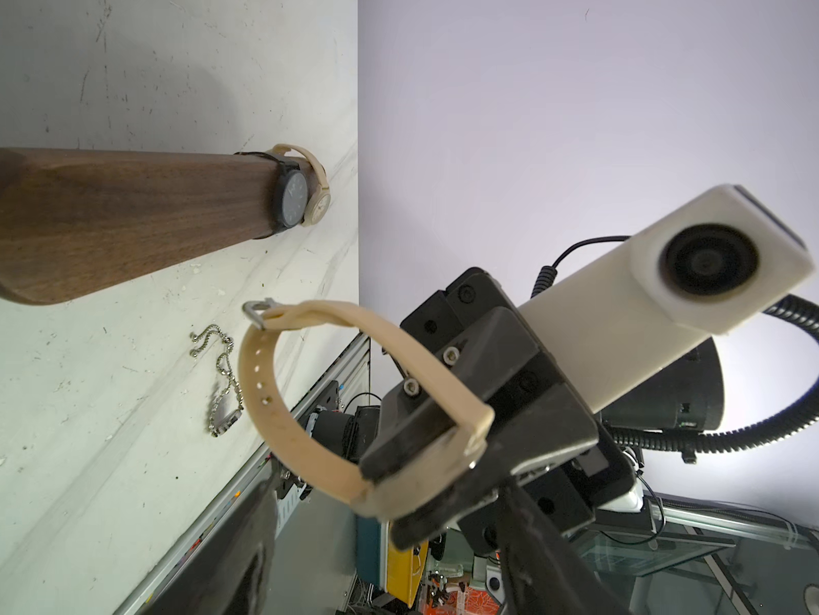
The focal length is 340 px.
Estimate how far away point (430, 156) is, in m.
0.691
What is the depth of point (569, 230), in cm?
66.1
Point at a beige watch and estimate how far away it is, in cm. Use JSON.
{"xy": [390, 498], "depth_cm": 7.7}
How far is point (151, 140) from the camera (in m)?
0.242
